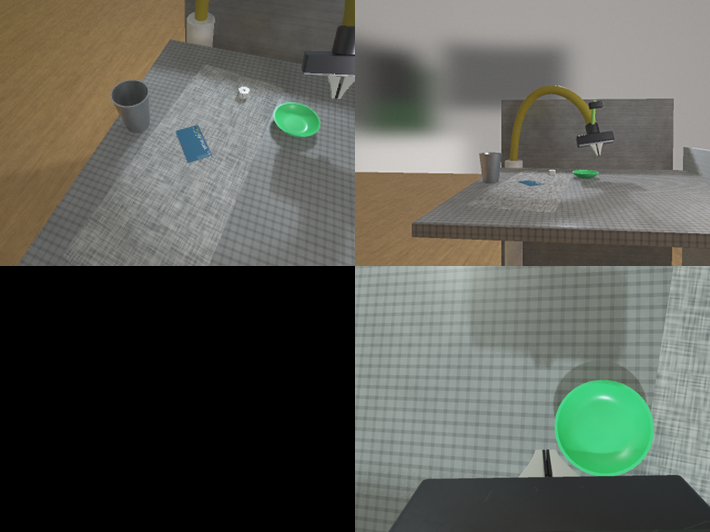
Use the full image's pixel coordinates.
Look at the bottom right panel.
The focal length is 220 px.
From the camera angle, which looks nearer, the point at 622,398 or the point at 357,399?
the point at 622,398

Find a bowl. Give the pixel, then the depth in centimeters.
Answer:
(604,428), 24.0 centimeters

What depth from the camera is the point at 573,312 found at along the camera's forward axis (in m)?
0.26

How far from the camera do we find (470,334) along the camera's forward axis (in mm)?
275

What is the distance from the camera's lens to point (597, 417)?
242mm

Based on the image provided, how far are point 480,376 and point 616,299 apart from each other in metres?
0.18

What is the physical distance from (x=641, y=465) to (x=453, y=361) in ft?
0.81

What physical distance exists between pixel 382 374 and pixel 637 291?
1.066 feet

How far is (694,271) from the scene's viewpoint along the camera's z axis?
24.2 cm

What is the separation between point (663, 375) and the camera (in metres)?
0.24

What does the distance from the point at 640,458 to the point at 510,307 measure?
22.0 cm

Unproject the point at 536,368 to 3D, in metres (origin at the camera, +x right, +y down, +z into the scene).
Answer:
(0.005, -0.035, 0.260)

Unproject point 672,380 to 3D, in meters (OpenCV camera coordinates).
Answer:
(0.148, -0.020, 0.237)

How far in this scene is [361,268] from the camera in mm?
307

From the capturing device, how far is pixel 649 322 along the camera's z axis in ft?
0.80

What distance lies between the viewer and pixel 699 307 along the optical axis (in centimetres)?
23.8

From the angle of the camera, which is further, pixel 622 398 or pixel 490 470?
pixel 490 470
